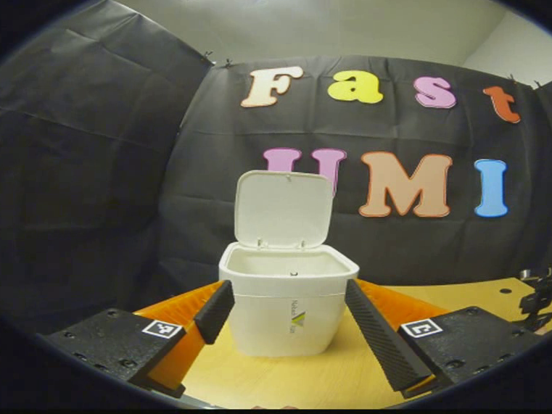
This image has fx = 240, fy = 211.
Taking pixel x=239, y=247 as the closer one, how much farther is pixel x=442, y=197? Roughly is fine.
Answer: Roughly 9 inches.
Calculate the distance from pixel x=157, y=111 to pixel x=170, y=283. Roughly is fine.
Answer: Roughly 37 inches.
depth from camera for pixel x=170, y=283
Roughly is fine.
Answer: Roughly 40 inches.
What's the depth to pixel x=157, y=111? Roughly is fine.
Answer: Roughly 34 inches.
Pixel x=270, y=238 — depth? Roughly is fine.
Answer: Roughly 18 inches.
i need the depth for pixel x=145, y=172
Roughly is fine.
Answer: Roughly 34 inches.
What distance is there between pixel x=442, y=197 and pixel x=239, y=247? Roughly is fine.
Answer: Roughly 29 inches.
